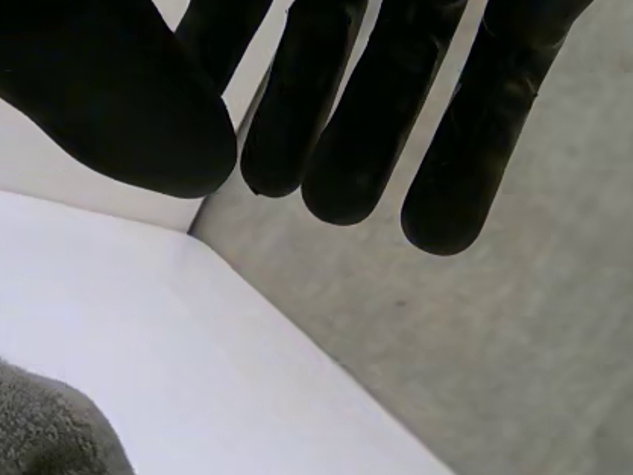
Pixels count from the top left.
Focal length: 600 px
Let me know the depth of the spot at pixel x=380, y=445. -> 55.7 cm.
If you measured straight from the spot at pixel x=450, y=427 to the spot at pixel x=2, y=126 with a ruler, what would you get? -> 56.5 cm.
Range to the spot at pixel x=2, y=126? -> 62.0 cm.
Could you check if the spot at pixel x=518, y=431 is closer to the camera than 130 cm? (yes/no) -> Yes.
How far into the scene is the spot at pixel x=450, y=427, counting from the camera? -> 60.3 cm.
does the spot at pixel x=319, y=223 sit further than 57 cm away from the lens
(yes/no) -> Yes.
